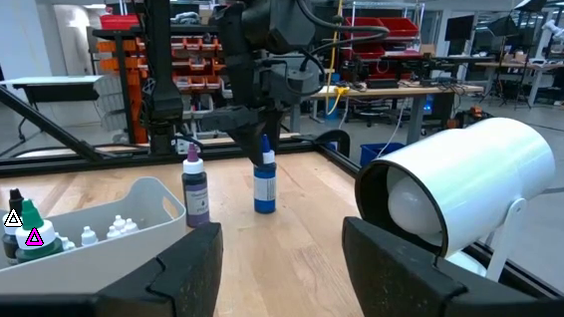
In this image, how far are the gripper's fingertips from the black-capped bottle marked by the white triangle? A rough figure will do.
280 millimetres in a straight line.
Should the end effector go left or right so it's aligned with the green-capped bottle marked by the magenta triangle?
Should be left.
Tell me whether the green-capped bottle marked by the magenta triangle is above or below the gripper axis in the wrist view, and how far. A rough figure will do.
Offset is 88 millimetres down.
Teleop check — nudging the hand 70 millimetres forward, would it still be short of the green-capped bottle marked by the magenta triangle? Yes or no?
yes
